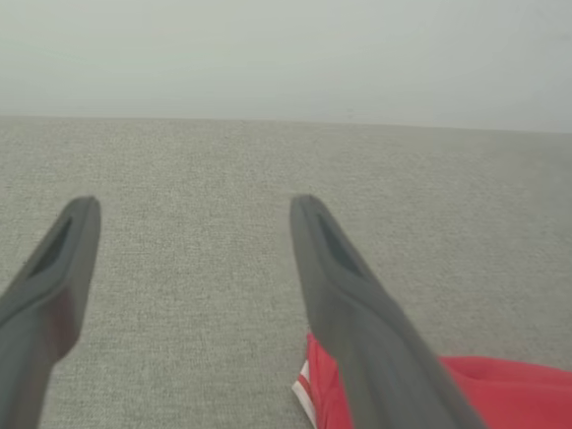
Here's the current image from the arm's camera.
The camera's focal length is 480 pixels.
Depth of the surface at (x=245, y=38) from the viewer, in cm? 58.5
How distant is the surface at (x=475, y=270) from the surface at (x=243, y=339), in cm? 15.8
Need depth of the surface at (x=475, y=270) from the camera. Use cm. 32.0
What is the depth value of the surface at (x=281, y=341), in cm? 24.9
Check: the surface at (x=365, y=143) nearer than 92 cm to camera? yes
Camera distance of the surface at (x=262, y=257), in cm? 29.6
